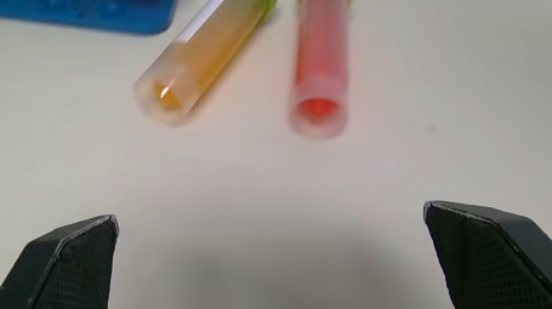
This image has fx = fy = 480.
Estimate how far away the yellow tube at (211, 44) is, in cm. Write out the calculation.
Physical size ≈ 2.8 cm
Edges: (187, 24), (231, 61)
Size in pixels = √((231 - 187)² + (61 - 24)²) = 57 px
Depth = focal length × physical size / size in pixels = 480 × 2.8 / 57 = 23.6 cm
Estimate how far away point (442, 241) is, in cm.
9.7
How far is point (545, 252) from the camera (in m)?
0.07
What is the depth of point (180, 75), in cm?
22.2
